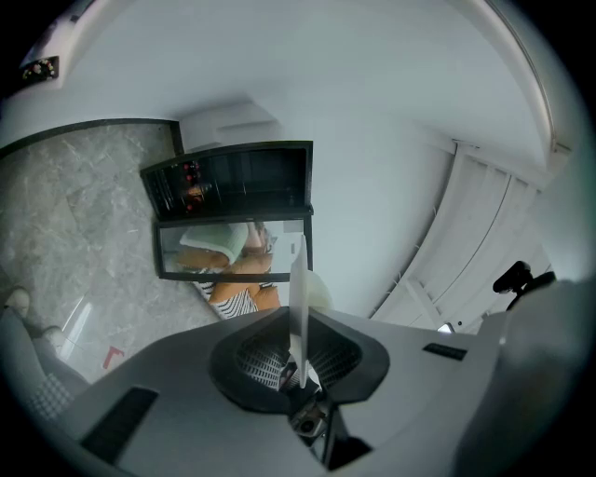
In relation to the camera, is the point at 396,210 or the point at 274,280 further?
the point at 396,210

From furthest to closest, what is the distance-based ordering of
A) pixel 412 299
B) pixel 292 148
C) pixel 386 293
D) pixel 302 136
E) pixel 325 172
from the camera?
pixel 386 293 > pixel 412 299 > pixel 325 172 > pixel 302 136 > pixel 292 148

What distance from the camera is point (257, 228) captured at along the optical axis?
1.162m

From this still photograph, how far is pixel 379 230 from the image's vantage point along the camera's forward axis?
148.9cm

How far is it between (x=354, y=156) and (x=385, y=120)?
414 millimetres

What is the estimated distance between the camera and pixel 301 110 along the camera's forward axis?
0.771 m

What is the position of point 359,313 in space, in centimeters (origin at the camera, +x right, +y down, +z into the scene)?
(152.2, 181.2, 295.6)

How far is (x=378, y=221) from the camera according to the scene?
141.0 cm

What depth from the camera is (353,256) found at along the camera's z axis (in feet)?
5.559

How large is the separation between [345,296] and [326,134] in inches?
94.61

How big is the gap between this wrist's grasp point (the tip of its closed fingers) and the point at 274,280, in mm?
663

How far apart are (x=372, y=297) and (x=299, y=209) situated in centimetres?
272.9

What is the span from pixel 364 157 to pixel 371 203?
45.3cm

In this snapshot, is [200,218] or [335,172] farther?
[335,172]

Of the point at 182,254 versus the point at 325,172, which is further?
the point at 325,172

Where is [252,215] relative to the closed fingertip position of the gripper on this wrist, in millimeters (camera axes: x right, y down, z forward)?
(-233, -169, 593)

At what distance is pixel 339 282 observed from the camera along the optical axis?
2023mm

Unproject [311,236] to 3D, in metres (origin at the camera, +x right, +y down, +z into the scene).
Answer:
(0.080, -0.010, 0.737)

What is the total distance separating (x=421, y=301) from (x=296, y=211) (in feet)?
8.160

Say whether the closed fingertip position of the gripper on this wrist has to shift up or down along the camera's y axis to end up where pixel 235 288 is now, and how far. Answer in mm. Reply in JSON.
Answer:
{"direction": "down", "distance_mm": 315}

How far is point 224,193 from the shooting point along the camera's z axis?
37.05 inches

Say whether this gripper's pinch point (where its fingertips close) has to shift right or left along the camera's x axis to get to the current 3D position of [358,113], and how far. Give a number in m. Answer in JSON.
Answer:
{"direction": "right", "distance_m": 0.461}

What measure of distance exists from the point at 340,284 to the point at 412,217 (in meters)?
1.373

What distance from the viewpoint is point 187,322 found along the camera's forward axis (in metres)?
0.858

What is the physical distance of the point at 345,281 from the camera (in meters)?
2.021

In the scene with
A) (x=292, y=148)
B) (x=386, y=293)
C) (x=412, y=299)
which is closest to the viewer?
(x=292, y=148)

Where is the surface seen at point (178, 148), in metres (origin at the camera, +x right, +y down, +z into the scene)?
(-0.898, -0.682, 0.768)
